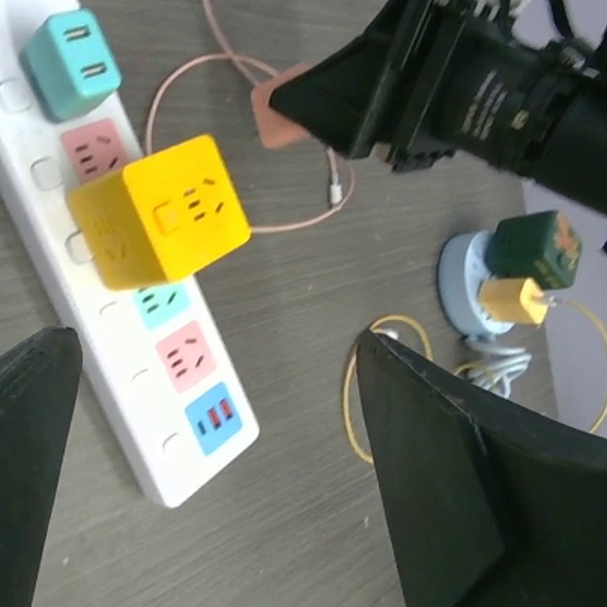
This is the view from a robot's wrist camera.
Shove the blue plug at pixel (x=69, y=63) away from the yellow block adapter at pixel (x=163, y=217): does it go left or right in this picture?
Answer:
left
If the robot grabbed at the view's centre and missed the blue plug, which way should the next attempt move, right or left?
Answer:
left
Which direction of camera yaw, right or left, would take the yellow block adapter farther from the middle of the image?
Answer:
right
